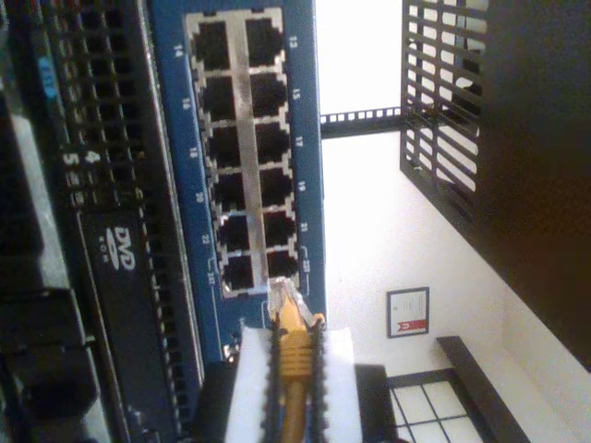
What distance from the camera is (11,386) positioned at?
17.0 centimetres

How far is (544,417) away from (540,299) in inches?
141.14

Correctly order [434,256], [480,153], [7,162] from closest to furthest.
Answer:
[7,162]
[480,153]
[434,256]

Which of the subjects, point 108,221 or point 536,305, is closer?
point 108,221

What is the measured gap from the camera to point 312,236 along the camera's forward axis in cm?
17.8

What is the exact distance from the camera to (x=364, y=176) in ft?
10.845

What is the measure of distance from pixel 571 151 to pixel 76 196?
25.4 cm

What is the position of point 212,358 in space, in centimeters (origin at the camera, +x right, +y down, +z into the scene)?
(-3.0, 4.7, 18.9)

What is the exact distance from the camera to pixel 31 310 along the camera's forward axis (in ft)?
0.522

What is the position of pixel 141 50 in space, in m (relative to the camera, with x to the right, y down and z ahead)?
(-0.039, -0.041, 0.138)

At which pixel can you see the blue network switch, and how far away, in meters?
[199, 220], 0.169 meters

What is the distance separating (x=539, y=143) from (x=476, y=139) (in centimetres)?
8.5

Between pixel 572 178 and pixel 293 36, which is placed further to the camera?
pixel 572 178

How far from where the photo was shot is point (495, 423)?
3.450 meters

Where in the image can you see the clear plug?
[283, 297]

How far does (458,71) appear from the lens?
433 mm

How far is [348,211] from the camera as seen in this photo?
339.5 cm

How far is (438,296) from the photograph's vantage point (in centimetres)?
388.3

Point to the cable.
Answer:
(293, 354)

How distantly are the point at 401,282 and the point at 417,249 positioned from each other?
256 mm
